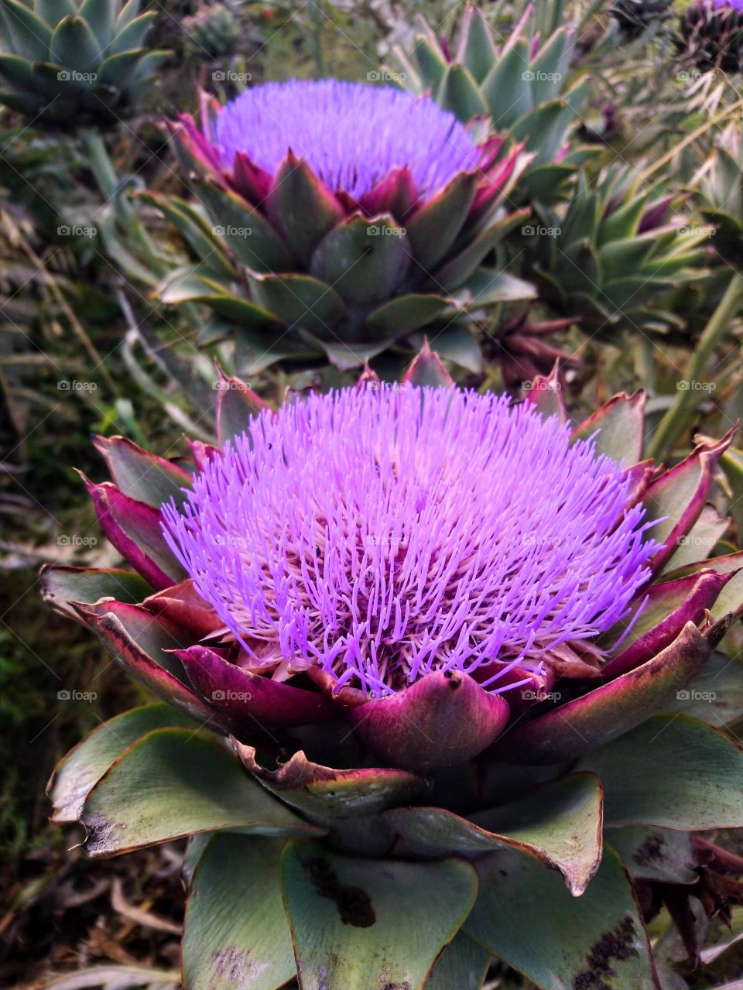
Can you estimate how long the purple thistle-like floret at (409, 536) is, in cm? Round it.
10 cm.

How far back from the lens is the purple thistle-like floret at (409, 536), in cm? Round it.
24 cm.

